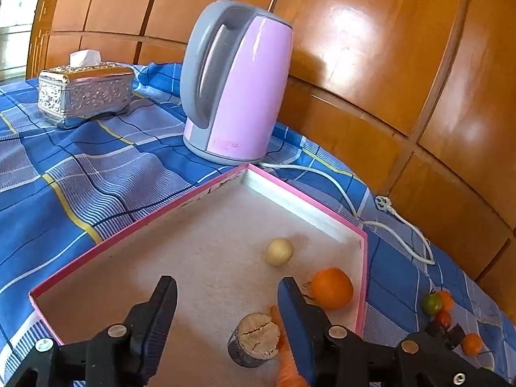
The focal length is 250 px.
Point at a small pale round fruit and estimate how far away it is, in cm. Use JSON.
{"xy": [279, 252], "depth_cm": 23.1}
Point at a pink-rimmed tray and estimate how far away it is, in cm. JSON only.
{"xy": [97, 251], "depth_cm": 15.5}
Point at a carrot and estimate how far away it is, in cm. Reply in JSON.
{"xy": [294, 386], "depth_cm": 12.5}
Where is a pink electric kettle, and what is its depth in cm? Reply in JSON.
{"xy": [237, 84], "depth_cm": 31.6}
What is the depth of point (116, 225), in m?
0.211
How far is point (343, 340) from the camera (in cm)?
7.0
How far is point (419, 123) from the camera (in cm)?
38.4
